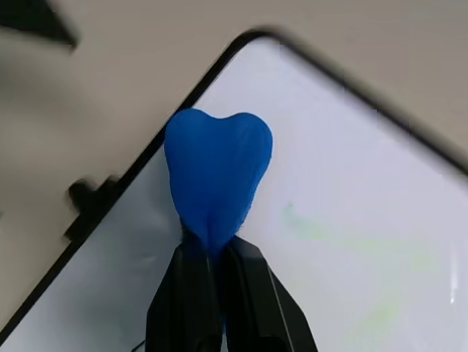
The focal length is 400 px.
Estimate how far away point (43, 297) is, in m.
0.19
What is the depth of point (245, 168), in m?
0.12
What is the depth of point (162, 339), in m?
0.09
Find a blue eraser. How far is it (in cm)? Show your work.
Pixel: (218, 157)
Edges: (170, 180), (256, 186)
Size in pixels = sqrt((256 - 170)^2 + (186 - 180)^2) = 86 px
Physical size: about 2.7 cm
Depth = focal length * physical size / size in pixels = 400 * 2.7 / 86 = 12.6 cm
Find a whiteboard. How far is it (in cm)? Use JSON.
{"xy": [407, 266], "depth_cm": 15.0}
